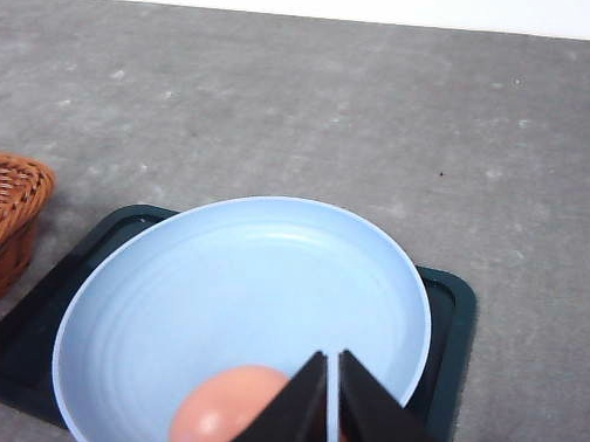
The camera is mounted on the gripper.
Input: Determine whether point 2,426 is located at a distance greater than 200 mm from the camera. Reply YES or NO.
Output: YES
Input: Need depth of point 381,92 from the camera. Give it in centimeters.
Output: 51.8 cm
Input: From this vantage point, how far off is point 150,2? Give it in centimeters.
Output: 74.2 cm
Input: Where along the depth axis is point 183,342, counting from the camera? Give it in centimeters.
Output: 30.8 cm
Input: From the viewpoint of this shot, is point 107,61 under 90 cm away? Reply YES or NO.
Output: YES
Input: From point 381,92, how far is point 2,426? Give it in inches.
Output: 16.0 in
